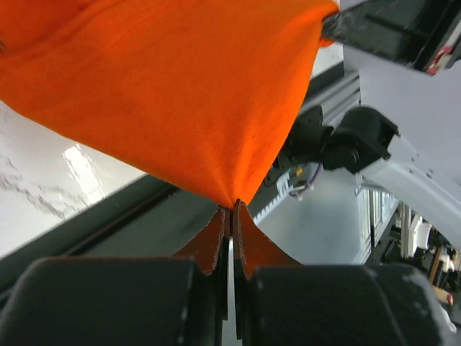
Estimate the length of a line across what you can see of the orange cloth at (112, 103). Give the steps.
Actual size ≈ 19.5 cm
Edge pixels: (7, 103), (300, 103)
Size in pixels = 300 - 7 = 293 px
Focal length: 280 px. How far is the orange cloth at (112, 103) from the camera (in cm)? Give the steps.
Distance from the camera = focal length · actual size / size in pixels = 280 · 19.5 / 293 = 18.6 cm
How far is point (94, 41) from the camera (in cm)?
19.2
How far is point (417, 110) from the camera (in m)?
0.607
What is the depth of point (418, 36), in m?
0.217
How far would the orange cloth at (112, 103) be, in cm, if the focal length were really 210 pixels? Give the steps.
Distance from the camera = focal length · actual size / size in pixels = 210 · 19.5 / 293 = 14.0 cm
